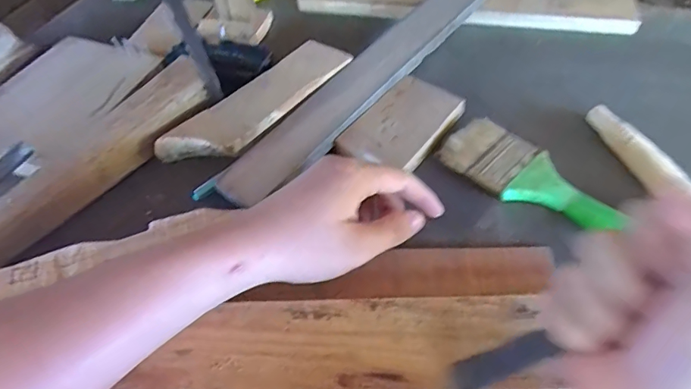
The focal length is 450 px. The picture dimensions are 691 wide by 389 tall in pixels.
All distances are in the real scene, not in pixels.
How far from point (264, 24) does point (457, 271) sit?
37.4cm

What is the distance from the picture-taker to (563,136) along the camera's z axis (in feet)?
1.396

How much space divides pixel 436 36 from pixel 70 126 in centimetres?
37.3

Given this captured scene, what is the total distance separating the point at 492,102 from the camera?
0.444 m

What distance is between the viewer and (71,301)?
255mm

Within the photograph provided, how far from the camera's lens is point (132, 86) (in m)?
0.452

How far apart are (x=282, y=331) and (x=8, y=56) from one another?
48.6 cm

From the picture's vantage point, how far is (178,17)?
1.243ft

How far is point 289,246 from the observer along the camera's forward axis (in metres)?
0.281

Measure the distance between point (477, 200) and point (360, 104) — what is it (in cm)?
14.2

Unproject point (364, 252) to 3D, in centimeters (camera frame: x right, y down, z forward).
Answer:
(1.3, 3.9, 29.8)

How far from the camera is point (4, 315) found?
254 mm

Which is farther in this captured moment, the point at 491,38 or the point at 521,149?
the point at 491,38

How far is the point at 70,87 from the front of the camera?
498 mm

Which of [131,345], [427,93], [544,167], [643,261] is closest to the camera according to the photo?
[643,261]

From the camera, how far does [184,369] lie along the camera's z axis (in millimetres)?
280

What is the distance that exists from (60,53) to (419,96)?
406 mm

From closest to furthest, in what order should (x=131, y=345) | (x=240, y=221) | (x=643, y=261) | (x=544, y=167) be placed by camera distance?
(x=643, y=261) < (x=131, y=345) < (x=240, y=221) < (x=544, y=167)

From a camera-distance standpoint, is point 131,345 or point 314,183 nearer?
point 131,345

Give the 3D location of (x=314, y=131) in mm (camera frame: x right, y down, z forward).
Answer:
(-28, -57, 408)

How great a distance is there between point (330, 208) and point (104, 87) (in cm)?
31.0

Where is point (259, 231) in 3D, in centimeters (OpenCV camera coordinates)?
(-5.4, 2.3, 28.4)

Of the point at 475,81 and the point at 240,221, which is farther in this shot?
the point at 475,81
